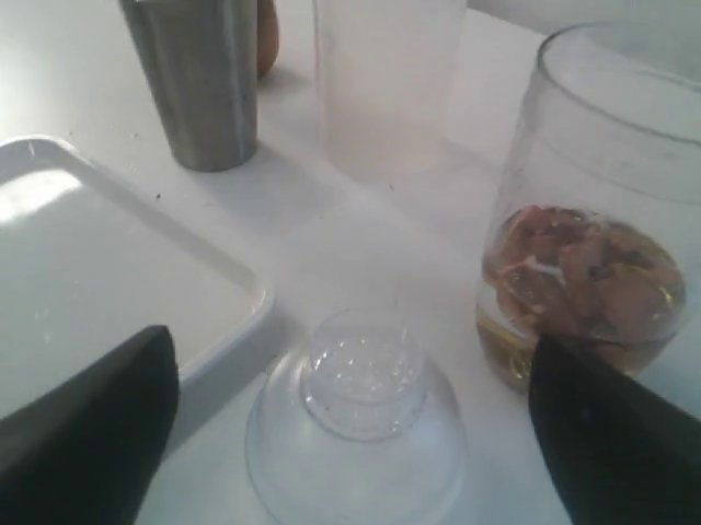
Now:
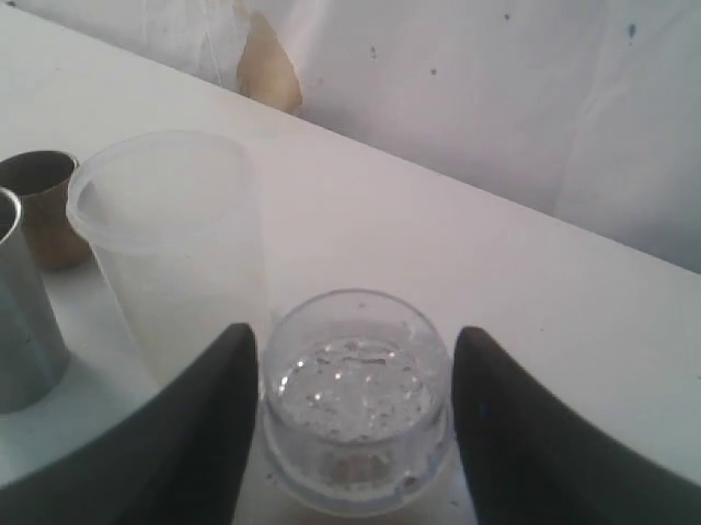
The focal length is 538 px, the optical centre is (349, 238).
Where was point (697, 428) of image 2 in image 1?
out of view
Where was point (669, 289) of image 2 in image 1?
out of view
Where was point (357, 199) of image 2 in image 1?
[499, 69]
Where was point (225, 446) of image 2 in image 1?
on the gripper
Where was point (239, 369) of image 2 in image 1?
on the gripper
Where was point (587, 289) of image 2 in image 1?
out of view
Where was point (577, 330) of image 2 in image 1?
out of view
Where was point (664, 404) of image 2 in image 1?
out of view
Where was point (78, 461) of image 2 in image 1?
on the gripper
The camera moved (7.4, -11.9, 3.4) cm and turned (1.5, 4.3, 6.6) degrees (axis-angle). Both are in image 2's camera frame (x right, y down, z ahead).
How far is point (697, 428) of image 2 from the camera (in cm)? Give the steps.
Same point in image 1: out of view, so can't triangulate
Depth by eye ≈ 29.4 cm
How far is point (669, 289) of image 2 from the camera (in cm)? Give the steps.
Same point in image 1: out of view, so can't triangulate
Depth by eye ≈ 37.8 cm
